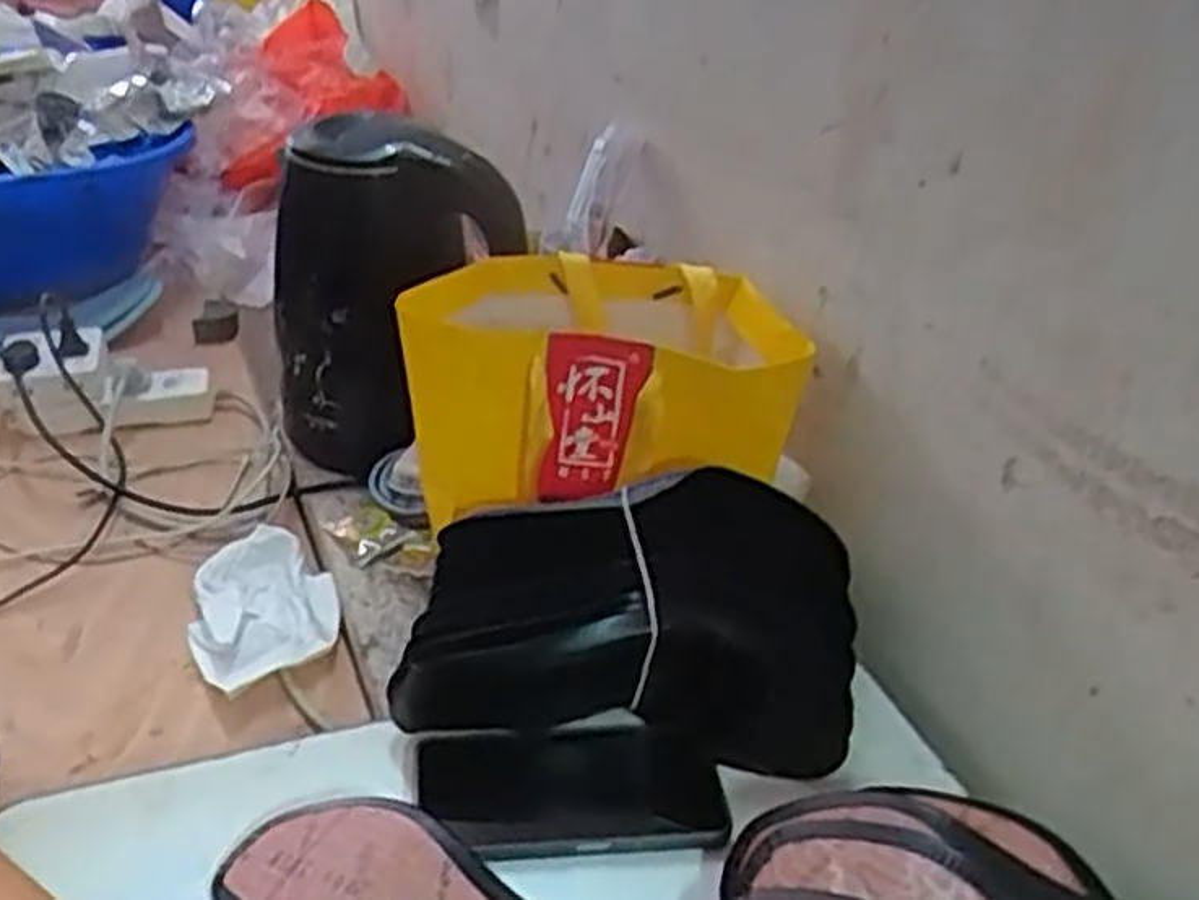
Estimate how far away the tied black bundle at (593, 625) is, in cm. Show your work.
Edge pixels: (395, 668), (853, 727)
Real size: about 26.0 cm
Size in the image = sqrt((853 - 395)^2 + (727 - 668)^2) = 462 px
Focal length: about 1160 px
Distance = focal length * real size / size in the image = 1160 * 26.0 / 462 = 65.3 cm
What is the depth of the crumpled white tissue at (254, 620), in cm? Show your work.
Edge pixels: (187, 642), (333, 578)
Real size: about 10.9 cm
Size in the image = sqrt((333 - 187)^2 + (642 - 578)^2) = 159 px
Distance = focal length * real size / size in the image = 1160 * 10.9 / 159 = 79.5 cm
